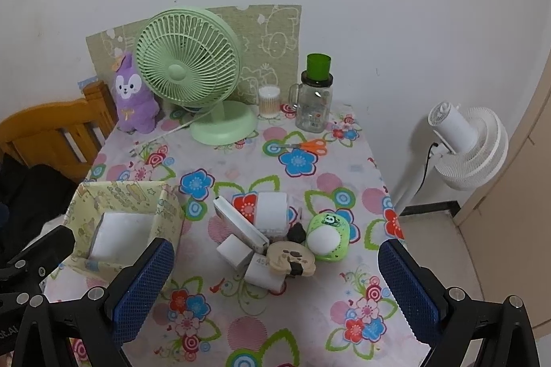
To bring the green panda toy toward the white block at [232, 249], should the gripper drag it rightward in the image?
no
When the wrist drifts right in the image from above the white block at [232, 249], is it going toward or away from the green panda toy?
toward
